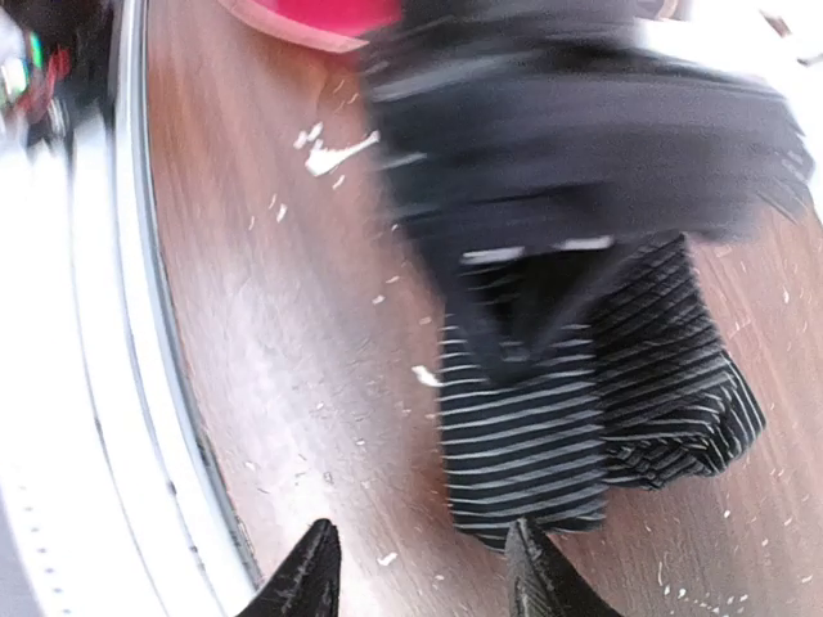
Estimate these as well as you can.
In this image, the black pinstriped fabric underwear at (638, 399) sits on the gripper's right.
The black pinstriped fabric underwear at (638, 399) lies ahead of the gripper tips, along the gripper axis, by 0.050 meters.
